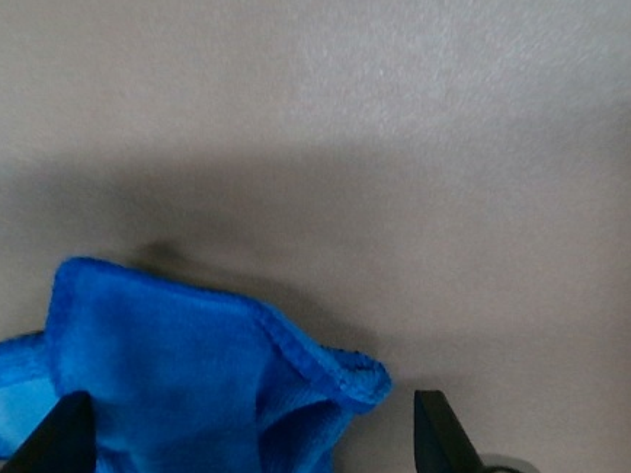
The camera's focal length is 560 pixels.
Find: distance between gripper tips and the rag @ (178,424).
Answer:
1 in
